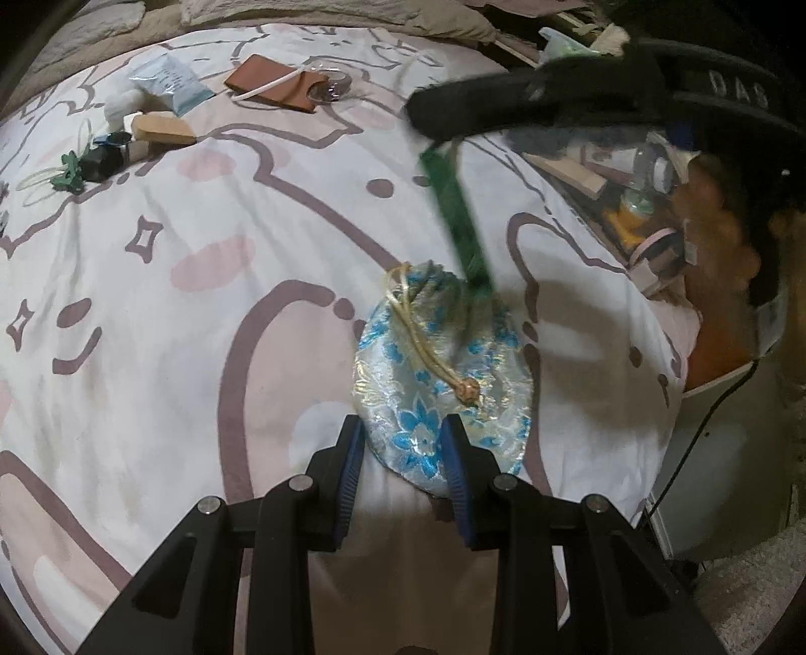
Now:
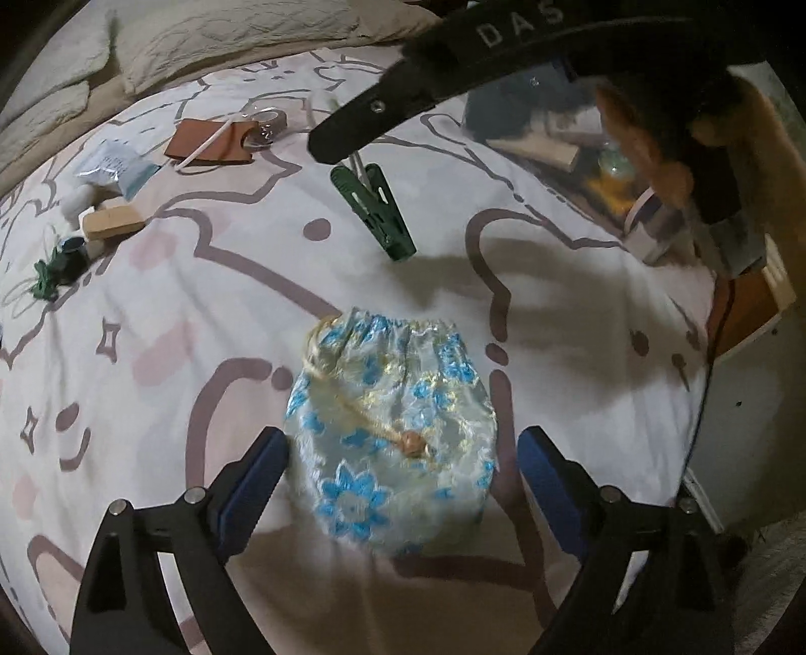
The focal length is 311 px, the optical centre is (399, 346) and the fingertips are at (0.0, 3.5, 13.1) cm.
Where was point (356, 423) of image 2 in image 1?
[422, 363]
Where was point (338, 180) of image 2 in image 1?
[433, 151]
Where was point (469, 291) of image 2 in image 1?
[506, 276]
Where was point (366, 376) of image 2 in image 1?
[434, 323]
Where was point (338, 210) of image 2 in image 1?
[402, 177]
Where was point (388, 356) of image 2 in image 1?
[453, 310]
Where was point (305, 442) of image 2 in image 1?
[383, 370]
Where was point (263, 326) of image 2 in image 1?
[326, 258]
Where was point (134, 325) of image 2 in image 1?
[178, 229]
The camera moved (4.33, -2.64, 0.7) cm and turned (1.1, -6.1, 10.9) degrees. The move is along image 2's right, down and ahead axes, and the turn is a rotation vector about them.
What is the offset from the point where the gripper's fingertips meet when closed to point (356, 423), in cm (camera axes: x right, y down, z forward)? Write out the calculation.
In image 1: (422, 363)
Lens distortion: small
Corrected for the turn = (422, 363) rotated by (-1.1, 6.1, -10.9) degrees = (459, 361)
Parallax in x = 459 - 356 = 103 px
Pixels from centre = 459 - 399 = 60 px
Depth = (focal length · move right - pixels from centre · move ahead) / parallax = (311 · 4.33 - 60 · 0.7) / 103 = (1346.63 - 42) / 103 = 1304.63 / 103 = 12.7 cm
Right of the camera ≈ -1.8 cm
Down from the camera ≈ 3.3 cm
From the fingertips = (right, down, depth) - fingertips = (-1.8, 3.3, 12.7) - (0.0, 3.5, 13.1) = (-1.8, -0.2, -0.4) cm
Between the fingers? yes
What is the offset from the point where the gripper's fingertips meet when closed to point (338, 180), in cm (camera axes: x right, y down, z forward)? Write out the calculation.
In image 1: (433, 151)
Lens distortion: too large to triangulate
Depth ≈ 11.7 cm
Right of the camera ≈ -2.6 cm
Down from the camera ≈ -7.1 cm
From the fingertips = (right, down, depth) - fingertips = (-2.6, -7.1, 11.7) - (0.0, 3.5, 13.1) = (-2.6, -10.6, -1.4) cm
Between the fingers? no
